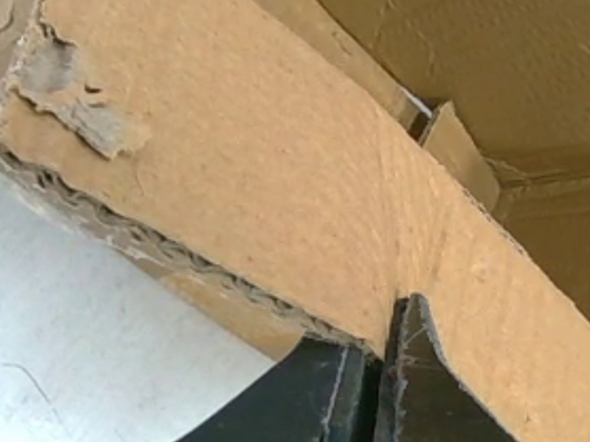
How far are the point at x=470, y=153 and the point at x=282, y=267 from each other? Answer in centimeters. Digits only.
30.3
Does the point at x=443, y=28 or the point at x=223, y=34 sit farther from the camera?
point at x=443, y=28
What's the depth of the point at x=470, y=153 in this frame? Answer in centimeters. Digits only.
40.9
closer one? the point at x=282, y=267 / the point at x=134, y=347
point at x=282, y=267
What's the distance between the point at x=134, y=347 and the point at x=223, y=34? Answer in centimeters. Digits only.
21.2
The point at x=153, y=47 is how far from the camera? Answer in centimeters. Digits only.
12.2
